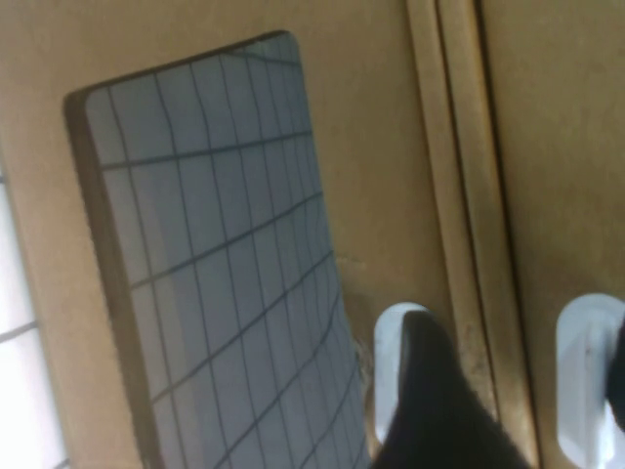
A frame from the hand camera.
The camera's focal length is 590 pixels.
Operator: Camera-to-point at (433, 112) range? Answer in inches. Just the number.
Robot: 5.3
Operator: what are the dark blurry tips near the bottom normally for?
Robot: They look like gripper fingers, which are normally used to grasp and hold objects.
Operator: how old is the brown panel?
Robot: Can't tell its age from a photo.
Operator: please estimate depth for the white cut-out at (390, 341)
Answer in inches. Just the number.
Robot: 5.7
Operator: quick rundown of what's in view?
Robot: A brown cardboard-like panel with several openings, a pale surface with dark grid lines showing through, and blurry dark gripper tips at the lower right.
